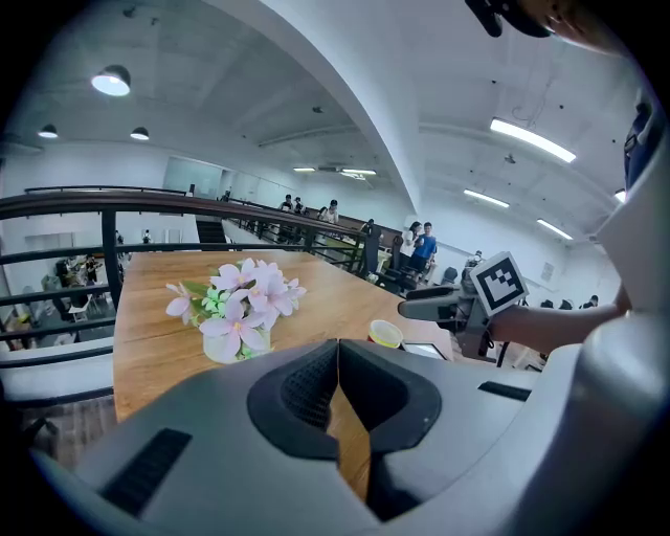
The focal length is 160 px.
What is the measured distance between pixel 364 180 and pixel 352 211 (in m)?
1.210

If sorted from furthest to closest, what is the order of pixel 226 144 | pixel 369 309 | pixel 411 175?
pixel 226 144
pixel 411 175
pixel 369 309

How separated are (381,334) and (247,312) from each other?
0.290 meters

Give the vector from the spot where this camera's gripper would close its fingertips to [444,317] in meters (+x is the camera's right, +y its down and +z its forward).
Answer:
(0.153, 0.025, 0.092)

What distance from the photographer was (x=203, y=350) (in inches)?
8.63

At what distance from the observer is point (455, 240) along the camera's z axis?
4275 millimetres

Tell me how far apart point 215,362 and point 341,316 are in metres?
0.361

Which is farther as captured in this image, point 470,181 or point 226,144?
point 226,144

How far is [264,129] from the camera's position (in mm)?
3722

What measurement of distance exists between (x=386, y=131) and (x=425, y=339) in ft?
7.290

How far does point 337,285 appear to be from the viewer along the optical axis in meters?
0.735

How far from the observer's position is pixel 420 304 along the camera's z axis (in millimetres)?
222

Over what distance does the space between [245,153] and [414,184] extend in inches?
217.47

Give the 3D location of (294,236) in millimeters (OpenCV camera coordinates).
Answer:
(-946, -666, 3552)

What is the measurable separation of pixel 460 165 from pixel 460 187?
1110mm

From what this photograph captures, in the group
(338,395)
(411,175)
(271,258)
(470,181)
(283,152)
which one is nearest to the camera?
(338,395)

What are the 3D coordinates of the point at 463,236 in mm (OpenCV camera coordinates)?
(4008, -908, 4160)

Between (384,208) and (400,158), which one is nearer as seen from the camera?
(400,158)

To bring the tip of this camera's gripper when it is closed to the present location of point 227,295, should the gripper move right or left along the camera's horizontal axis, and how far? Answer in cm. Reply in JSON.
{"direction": "left", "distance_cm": 14.2}

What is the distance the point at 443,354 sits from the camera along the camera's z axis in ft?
1.334

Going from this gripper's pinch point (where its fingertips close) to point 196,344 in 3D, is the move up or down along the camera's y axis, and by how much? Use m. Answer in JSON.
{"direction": "down", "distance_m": 0.097}

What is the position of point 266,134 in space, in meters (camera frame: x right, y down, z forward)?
(-2.247, -4.237, 4.031)

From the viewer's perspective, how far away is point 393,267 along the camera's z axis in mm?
2620

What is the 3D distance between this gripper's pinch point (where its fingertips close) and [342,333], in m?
0.326

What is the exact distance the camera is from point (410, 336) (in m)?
0.476

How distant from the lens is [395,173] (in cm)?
243.6

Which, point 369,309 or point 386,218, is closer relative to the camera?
point 369,309
